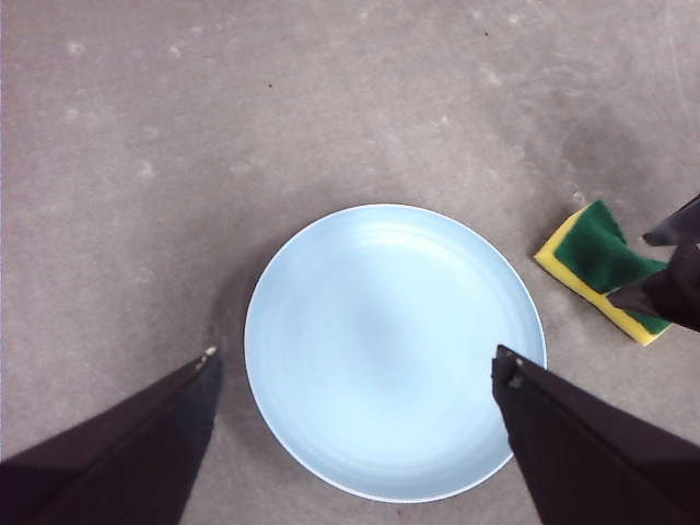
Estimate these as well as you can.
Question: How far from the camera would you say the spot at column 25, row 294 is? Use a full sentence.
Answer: Seen from the camera, the spot at column 25, row 294 lies at a depth of 340 millimetres.

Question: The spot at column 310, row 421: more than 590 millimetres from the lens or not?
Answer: nope

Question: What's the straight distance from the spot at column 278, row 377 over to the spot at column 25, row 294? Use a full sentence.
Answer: Measured point to point, the spot at column 278, row 377 and the spot at column 25, row 294 are 183 millimetres apart.

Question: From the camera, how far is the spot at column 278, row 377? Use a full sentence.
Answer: From the viewpoint of this photo, the spot at column 278, row 377 is 329 millimetres away.

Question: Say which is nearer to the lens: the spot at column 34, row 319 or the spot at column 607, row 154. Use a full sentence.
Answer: Of the spot at column 34, row 319 and the spot at column 607, row 154, the lower depth value goes to the spot at column 34, row 319.

